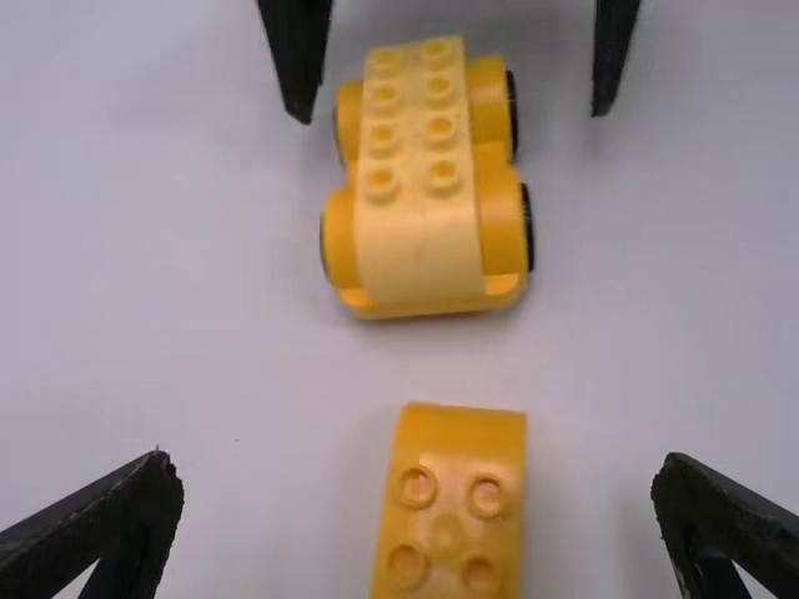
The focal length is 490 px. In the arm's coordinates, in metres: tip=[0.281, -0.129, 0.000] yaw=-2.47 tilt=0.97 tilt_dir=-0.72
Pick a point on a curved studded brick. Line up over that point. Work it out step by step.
Curved studded brick: pixel (448, 517)
Spot straight below the gripper: (431, 491)
Offset right in the picture ≈ 0.003 m
Offset up in the picture ≈ -0.005 m
Picture right, in the arm's axes = (cos(yaw), sin(yaw)) = (cos(-2.47), sin(-2.47)) = (-0.783, -0.622)
Picture up, in the arm's axes = (-sin(yaw), cos(yaw)) = (0.622, -0.783)
Move = offset right * picture right + offset up * picture up = 0.003 * (-0.783, -0.622) + (-0.005) * (0.622, -0.783) = (-0.005, 0.002) m
Goal = tip + move = (0.281, -0.129) + (-0.005, 0.002) = (0.276, -0.127) m
Length of the move = sqrt((-0.005)^2 + 0.002^2) = 0.005 m
Lined up before moving (within 0.02 m)? 0.005 < 0.02, so yes
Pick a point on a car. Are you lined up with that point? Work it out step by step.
Car: pixel (418, 201)
Spot straight below the gripper: (431, 491)
Offset right in the picture ≈ 0.002 m
Offset up in the picture ≈ 0.067 m
Picture right, in the arm's axes = (cos(yaw), sin(yaw)) = (cos(-2.47), sin(-2.47)) = (-0.783, -0.622)
Picture up, in the arm's axes = (-sin(yaw), cos(yaw)) = (0.622, -0.783)
Move = offset right * picture right + offset up * picture up = 0.002 * (-0.783, -0.622) + 0.067 * (0.622, -0.783) = (0.040, -0.054) m
Goal = tip + move = (0.281, -0.129) + (0.040, -0.054) = (0.321, -0.183) m
Length of the move = sqrt(0.040^2 + (-0.054)^2) = 0.067 m
Lined up (within 0.02 m)? 0.067 >= 0.02, so no
